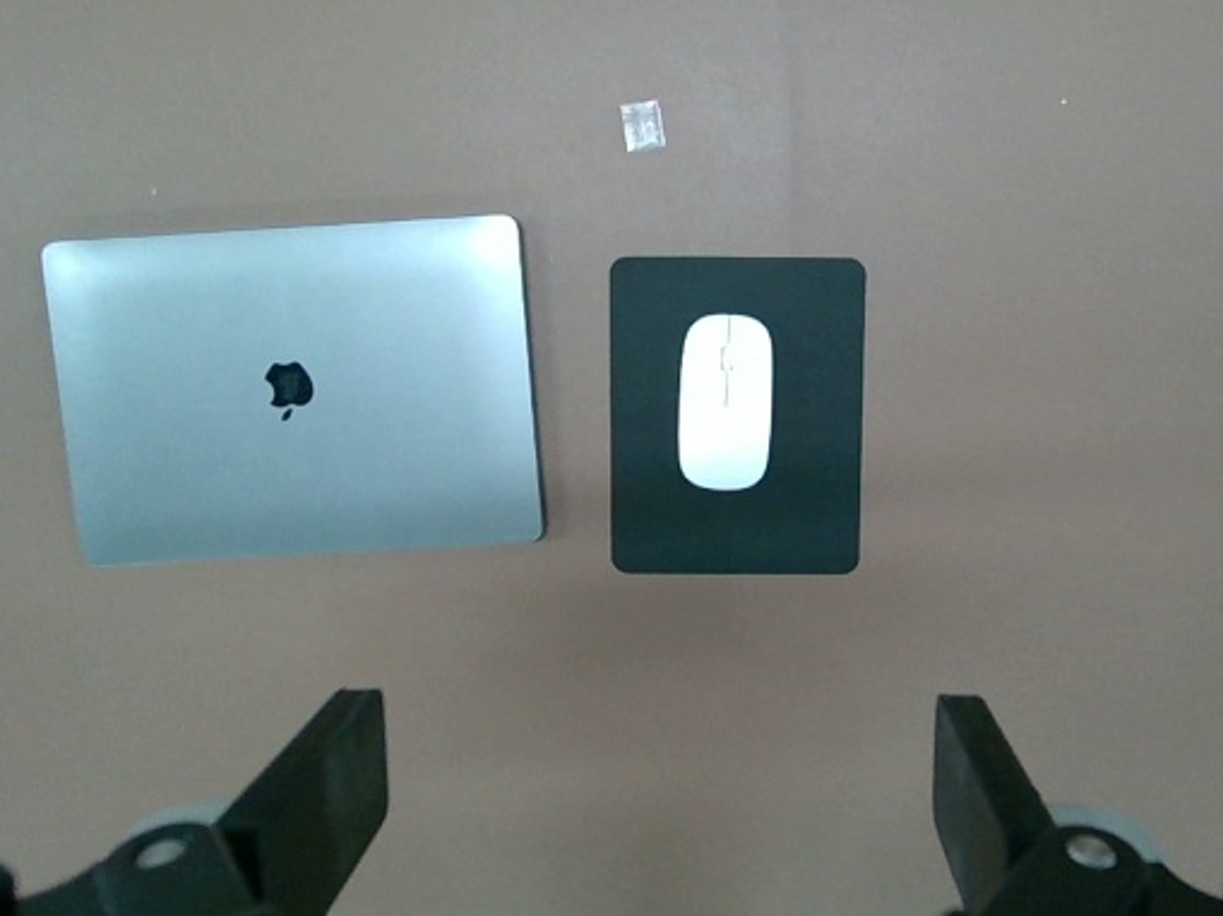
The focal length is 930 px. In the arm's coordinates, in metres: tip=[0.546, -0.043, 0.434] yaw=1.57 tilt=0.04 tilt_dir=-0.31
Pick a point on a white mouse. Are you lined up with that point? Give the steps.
White mouse: pixel (726, 347)
Going straight down, the gripper lands at: (715, 371)
Gap right in the image ≈ 0.008 m
Gap up in the image ≈ 0.015 m
Image right, in the arm's axes = (cos(yaw), sin(yaw)) = (cos(1.57), sin(1.57)) = (0.001, 1.000)
Image up, in the arm's axes = (-sin(yaw), cos(yaw)) = (-1.000, 0.001)
Move = gap right × image right + gap up × image up = 0.008 × (0.001, 1.000) + 0.015 × (-1.000, 0.001) = (-0.015, 0.008) m
Target = tip + move = (0.546, -0.043) + (-0.015, 0.008) = (0.531, -0.035) m
Length of the move = √((-0.015)² + 0.008²) = 0.017 m
Lined up (within 0.02 m)? 0.017 < 0.02, so yes
